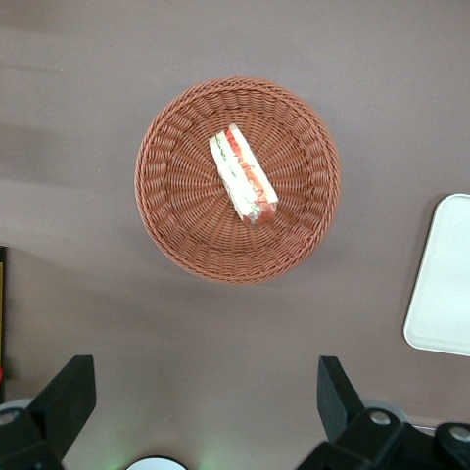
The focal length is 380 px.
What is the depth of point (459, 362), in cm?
65.1
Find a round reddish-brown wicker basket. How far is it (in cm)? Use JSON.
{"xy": [192, 222], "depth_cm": 59.7}
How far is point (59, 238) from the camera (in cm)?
62.0
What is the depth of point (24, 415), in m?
0.108
